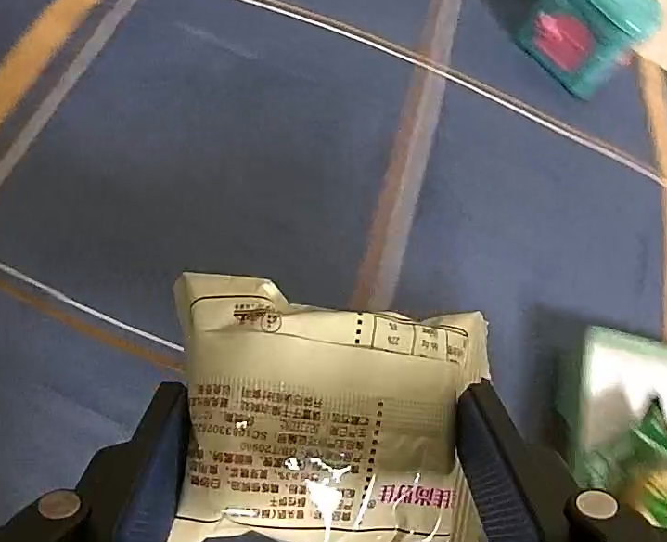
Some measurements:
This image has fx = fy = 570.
1. I need the actual distance from pixel column 410, row 177 to pixel column 272, row 406, not the on-screen one.
8.8 inches
2. Estimate the distance from the camera to pixel column 365, row 483.
4.3 inches
3. What is the distance between the camera and pixel column 269, row 262?
10.6 inches
4. Figure out whether pixel column 410, row 177 or pixel column 64, row 352 is nearer the camera.
pixel column 64, row 352
5. How far does the camera sit from pixel column 272, row 406?
4.4 inches
6. Find the distance between pixel column 483, row 158 and the camera.
13.1 inches
7. Find the distance between pixel column 622, row 153 and the camera.
14.9 inches
